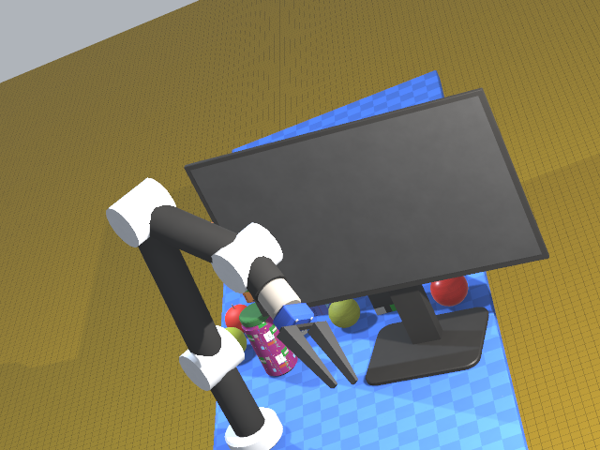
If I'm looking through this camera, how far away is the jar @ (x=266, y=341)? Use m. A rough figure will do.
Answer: around 2.7m
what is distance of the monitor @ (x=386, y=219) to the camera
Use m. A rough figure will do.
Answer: around 2.5m
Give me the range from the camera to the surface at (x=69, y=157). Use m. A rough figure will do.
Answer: around 6.2m
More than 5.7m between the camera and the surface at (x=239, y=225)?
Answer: no
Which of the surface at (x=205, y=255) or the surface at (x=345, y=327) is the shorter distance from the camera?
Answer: the surface at (x=205, y=255)
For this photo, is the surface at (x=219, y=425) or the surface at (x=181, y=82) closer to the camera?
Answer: the surface at (x=219, y=425)
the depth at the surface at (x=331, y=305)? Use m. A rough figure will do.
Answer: around 2.8m
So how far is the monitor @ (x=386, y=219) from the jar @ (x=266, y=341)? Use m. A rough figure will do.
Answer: around 0.4m
